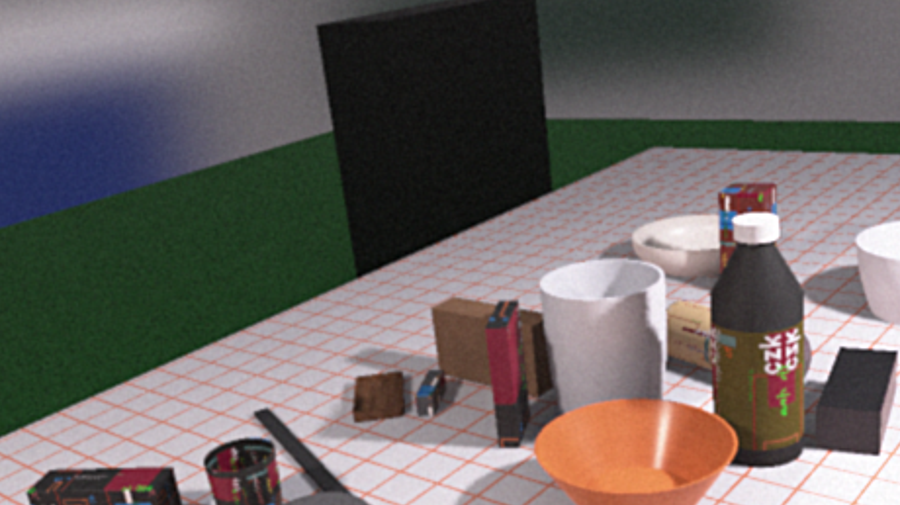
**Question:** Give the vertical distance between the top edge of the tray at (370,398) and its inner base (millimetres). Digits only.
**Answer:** 8

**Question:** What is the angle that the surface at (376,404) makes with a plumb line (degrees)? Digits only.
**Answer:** 84

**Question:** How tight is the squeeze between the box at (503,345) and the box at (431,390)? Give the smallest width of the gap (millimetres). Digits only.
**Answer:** 68

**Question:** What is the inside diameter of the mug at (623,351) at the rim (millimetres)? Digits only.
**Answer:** 94

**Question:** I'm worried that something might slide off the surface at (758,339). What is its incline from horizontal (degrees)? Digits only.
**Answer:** 90

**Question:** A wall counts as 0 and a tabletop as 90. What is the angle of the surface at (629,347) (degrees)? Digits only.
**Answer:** 2

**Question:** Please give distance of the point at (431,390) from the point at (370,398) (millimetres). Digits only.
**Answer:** 75

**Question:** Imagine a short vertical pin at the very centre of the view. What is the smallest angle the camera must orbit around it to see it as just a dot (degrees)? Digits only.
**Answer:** 74

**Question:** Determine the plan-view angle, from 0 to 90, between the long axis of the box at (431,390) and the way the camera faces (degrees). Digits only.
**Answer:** 13

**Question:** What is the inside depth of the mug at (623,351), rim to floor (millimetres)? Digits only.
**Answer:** 115

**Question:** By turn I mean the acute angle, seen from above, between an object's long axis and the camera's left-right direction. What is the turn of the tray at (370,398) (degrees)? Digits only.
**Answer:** 87

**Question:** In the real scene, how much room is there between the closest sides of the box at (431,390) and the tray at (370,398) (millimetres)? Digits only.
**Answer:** 13

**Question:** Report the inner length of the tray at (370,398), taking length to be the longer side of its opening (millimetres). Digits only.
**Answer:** 81

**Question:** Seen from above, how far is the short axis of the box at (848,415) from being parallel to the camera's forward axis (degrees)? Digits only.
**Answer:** 62

